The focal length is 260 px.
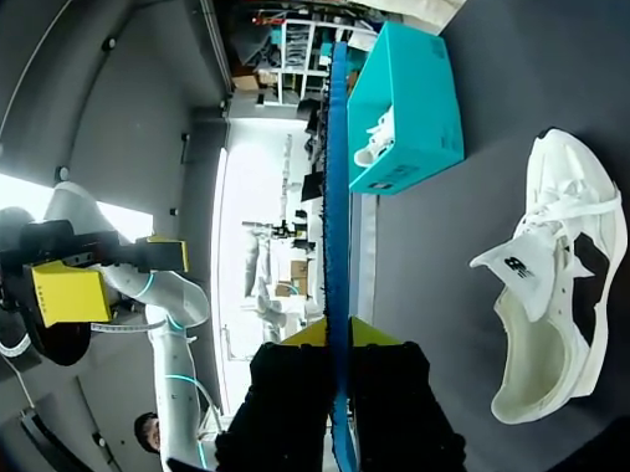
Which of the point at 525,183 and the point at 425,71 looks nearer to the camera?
the point at 525,183

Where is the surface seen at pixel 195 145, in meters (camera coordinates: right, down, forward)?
(-2.380, -1.718, 4.540)

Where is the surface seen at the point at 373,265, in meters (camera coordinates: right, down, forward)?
(0.202, 0.103, 0.889)

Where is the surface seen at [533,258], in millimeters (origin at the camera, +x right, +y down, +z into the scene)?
(153, 19, 136)

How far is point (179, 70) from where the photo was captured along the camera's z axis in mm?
3254

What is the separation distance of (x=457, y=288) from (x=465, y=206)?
5.70 inches

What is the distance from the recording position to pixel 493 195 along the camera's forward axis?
0.317m

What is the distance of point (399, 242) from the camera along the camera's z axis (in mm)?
674

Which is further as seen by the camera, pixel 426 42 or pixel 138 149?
pixel 138 149

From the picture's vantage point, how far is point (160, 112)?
11.027 feet

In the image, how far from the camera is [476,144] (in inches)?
13.84

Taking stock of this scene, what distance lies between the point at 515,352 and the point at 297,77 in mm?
4697

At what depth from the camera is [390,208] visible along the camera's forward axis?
2.464 feet

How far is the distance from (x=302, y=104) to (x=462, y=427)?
4684 mm

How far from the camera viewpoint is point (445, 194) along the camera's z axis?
45.4 centimetres

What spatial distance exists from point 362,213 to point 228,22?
4022 millimetres

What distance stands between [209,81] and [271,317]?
4.169m

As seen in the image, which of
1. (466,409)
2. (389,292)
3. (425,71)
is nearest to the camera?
(466,409)

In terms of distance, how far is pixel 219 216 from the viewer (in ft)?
14.861

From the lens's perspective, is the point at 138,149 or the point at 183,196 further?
the point at 183,196

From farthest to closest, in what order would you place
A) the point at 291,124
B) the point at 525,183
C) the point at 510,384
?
the point at 291,124
the point at 525,183
the point at 510,384

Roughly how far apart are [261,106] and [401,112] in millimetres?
4919

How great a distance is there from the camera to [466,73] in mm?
348
